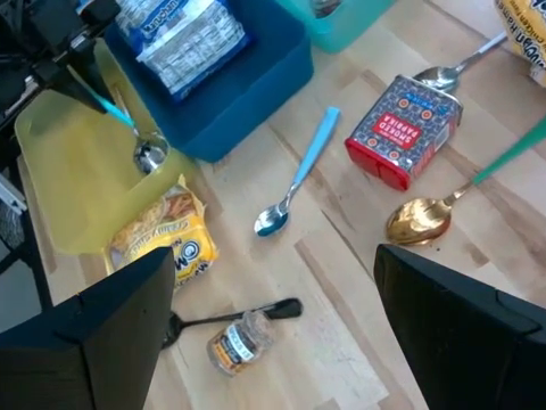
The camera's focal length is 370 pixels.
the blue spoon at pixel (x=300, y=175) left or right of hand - Right
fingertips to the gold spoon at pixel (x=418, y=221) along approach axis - 18.9cm
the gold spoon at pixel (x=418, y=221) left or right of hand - Right
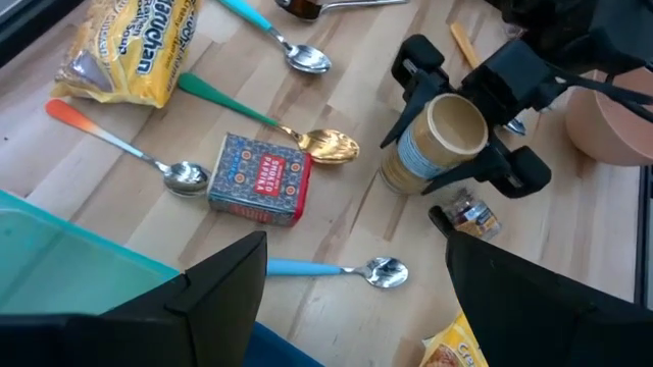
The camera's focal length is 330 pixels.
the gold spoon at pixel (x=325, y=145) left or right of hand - Left
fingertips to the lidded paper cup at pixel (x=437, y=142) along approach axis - 16.9cm
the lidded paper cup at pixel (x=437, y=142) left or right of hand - Right
